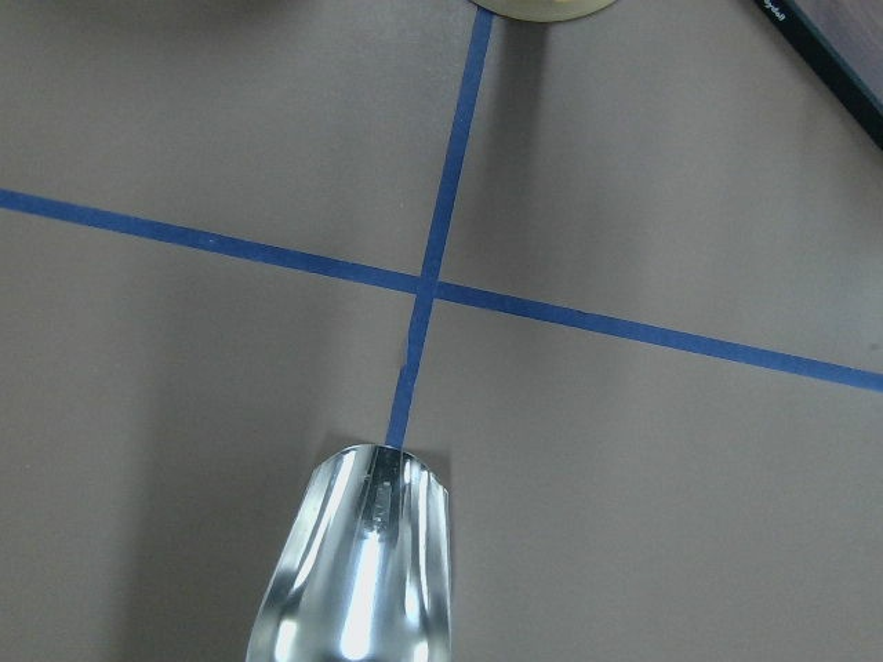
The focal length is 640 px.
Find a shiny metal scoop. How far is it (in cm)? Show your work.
Location: (360, 585)
Opposite edges: (283, 553), (449, 553)
Size in the image = 449 - 283 = 166 px
True size ≈ 8.4 cm
Depth = focal length * true size / size in the image = 640 * 8.4 / 166 = 32.4 cm
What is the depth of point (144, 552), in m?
0.34
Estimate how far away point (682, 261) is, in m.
0.36
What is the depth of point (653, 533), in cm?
35.5
